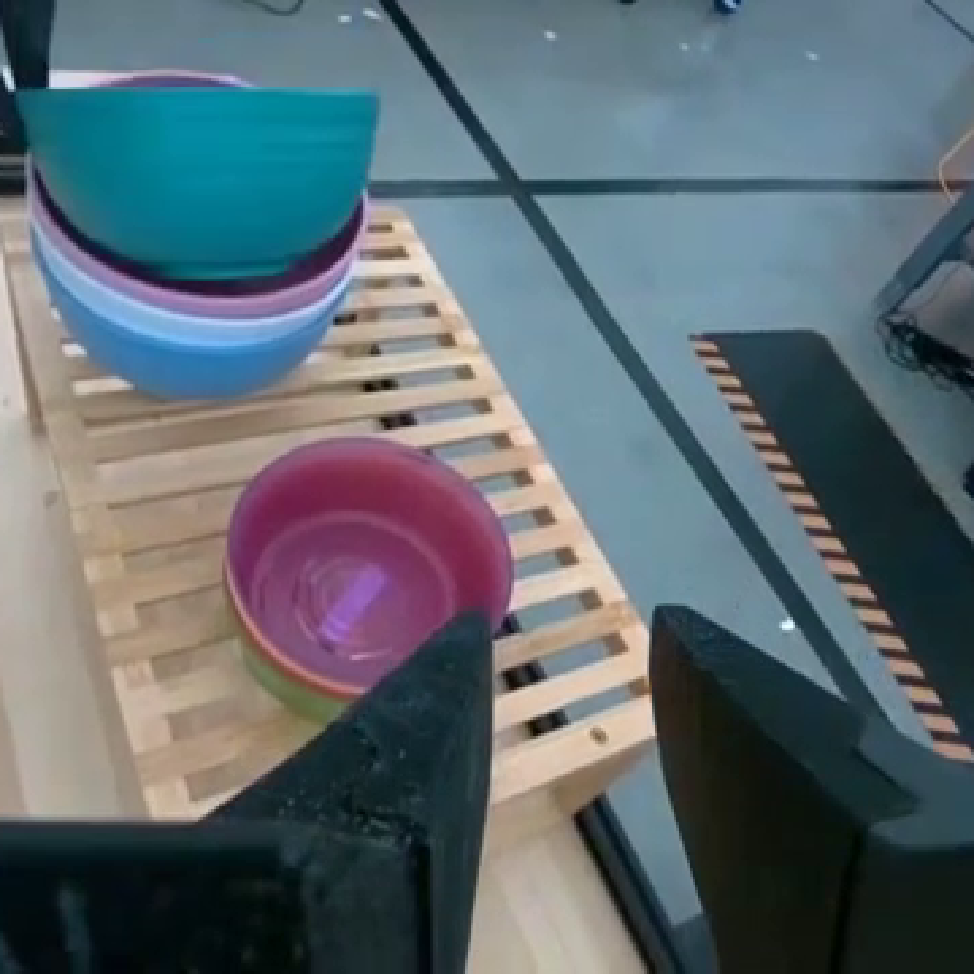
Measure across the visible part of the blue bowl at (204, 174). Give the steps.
Actual size ≈ 12.7 cm
Opposite edges: (41, 177), (366, 177)
Size in pixels = 366 - 41 = 325 px
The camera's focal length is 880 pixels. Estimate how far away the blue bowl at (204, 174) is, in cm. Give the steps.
Distance from the camera = focal length · actual size / size in pixels = 880 · 12.7 / 325 = 34.4 cm
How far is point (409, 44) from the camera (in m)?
2.82
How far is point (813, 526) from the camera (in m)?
2.02
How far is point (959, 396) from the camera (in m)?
2.52
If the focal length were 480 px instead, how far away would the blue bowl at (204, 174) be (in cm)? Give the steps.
Distance from the camera = focal length · actual size / size in pixels = 480 · 12.7 / 325 = 18.8 cm
